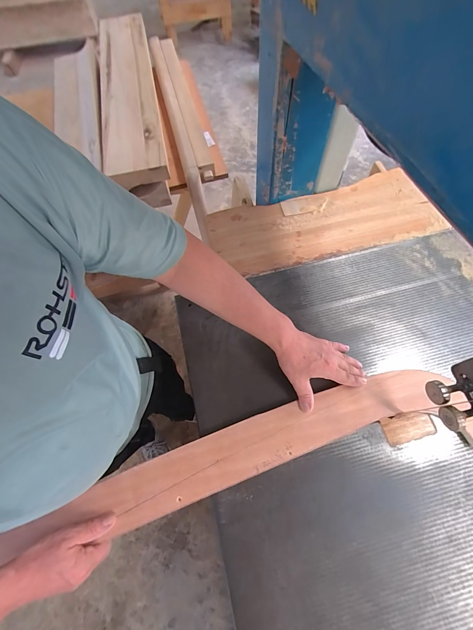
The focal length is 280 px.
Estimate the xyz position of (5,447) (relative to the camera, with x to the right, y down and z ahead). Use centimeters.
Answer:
(-19.8, 11.3, 24.0)

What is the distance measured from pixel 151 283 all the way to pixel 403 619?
138.5 cm

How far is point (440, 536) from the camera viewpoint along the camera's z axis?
41.0 cm

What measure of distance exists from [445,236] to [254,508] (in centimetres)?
66.1

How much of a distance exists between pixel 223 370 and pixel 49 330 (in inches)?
12.87

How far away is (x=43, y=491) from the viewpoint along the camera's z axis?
0.302m

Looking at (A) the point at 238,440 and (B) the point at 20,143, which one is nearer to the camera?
(B) the point at 20,143

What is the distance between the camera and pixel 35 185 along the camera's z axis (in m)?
0.196

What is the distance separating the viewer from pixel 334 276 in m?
0.584

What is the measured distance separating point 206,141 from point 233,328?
0.704 m

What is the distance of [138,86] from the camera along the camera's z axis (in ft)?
2.892

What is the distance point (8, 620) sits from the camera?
1085 millimetres

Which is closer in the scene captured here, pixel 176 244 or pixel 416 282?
pixel 176 244

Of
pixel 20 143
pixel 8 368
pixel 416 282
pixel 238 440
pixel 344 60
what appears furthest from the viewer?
pixel 416 282

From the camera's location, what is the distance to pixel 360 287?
57.4 cm

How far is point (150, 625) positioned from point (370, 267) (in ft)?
4.835

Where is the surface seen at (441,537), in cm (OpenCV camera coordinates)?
(30.0, 32.5, 40.9)

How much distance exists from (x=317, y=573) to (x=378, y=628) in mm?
93

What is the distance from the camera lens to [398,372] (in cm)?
48.9

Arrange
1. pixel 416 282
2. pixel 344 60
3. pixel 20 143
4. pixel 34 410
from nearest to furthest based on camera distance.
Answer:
pixel 20 143
pixel 34 410
pixel 344 60
pixel 416 282

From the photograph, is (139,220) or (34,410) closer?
(34,410)

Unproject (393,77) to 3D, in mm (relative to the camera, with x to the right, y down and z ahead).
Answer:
(134, -202, 238)

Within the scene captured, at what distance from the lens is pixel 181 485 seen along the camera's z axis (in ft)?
1.428
